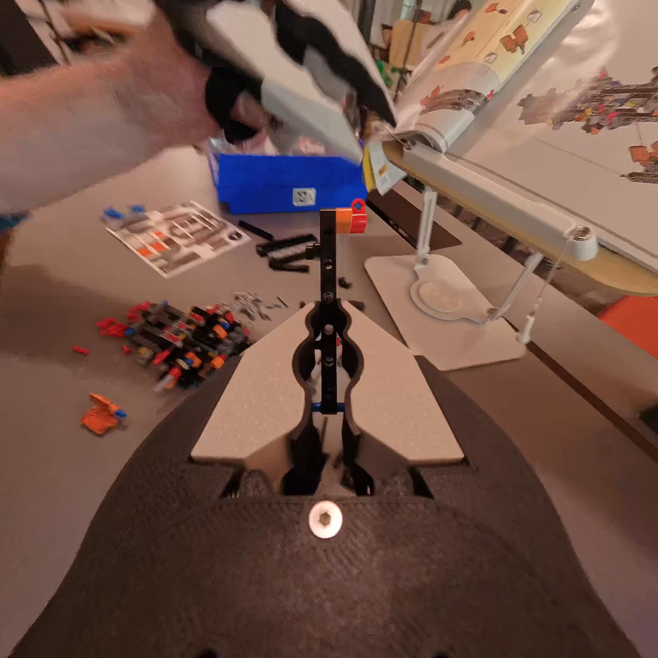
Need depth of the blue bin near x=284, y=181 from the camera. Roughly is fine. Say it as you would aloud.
forty-eight centimetres

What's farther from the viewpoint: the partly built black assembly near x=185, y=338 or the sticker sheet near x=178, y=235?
the sticker sheet

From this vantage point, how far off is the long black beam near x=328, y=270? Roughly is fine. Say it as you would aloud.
fourteen centimetres

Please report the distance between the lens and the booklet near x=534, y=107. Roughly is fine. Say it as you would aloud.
twenty-six centimetres

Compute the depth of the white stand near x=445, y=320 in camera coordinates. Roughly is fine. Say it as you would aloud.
thirty-eight centimetres

